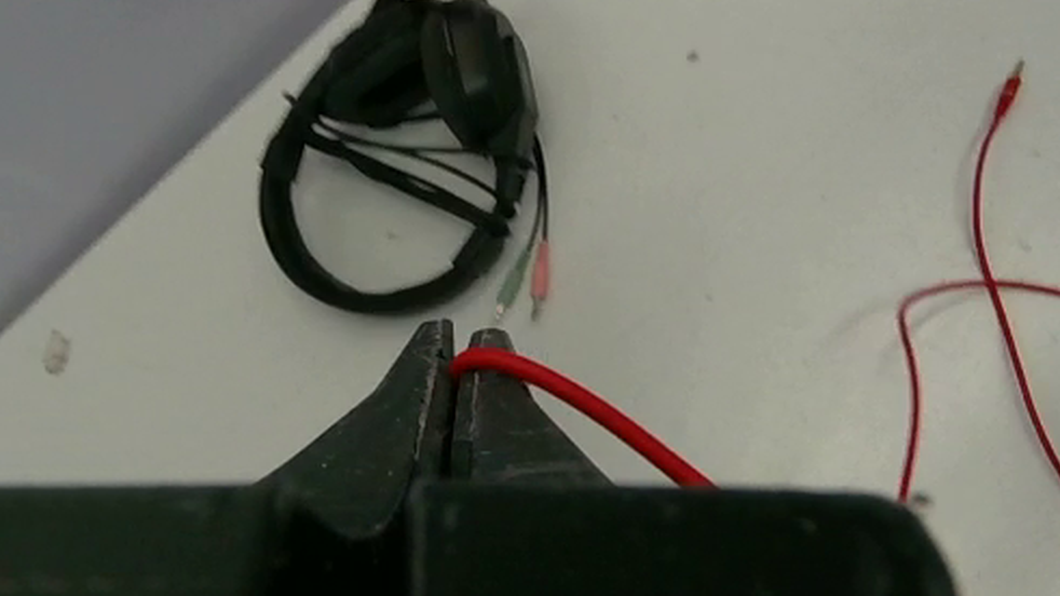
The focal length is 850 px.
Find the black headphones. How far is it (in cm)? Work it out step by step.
Position in the image: (435, 55)
Edge pixels: (307, 290), (512, 28)
Span in the image = √((512 − 307)² + (290 − 28)²) = 333 px
Physical span ≈ 19.0 cm
Depth = focal length × physical span ÷ span in the image = 850 × 19.0 ÷ 333 = 48.5 cm
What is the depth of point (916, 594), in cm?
3.3
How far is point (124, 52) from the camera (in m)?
0.531
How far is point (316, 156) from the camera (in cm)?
55.7
